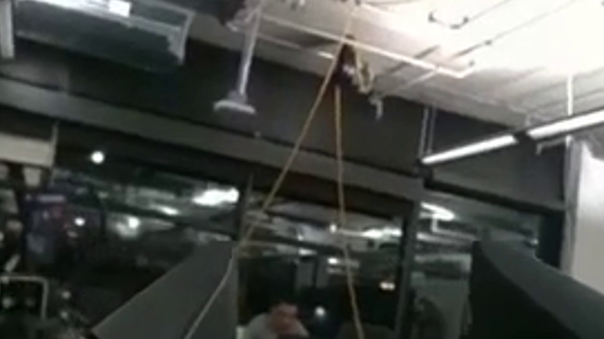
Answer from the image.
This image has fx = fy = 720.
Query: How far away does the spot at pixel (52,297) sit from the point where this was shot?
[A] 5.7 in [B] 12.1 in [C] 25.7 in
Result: C
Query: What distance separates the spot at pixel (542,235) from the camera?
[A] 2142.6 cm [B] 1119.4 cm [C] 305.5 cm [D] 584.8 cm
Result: D
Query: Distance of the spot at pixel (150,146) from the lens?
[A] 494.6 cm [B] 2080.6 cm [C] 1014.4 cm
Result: A
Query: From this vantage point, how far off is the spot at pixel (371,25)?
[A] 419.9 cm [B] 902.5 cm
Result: A
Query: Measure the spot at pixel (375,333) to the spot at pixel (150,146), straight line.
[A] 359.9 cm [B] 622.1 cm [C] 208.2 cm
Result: C
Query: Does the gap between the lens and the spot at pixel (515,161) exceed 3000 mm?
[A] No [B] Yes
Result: B
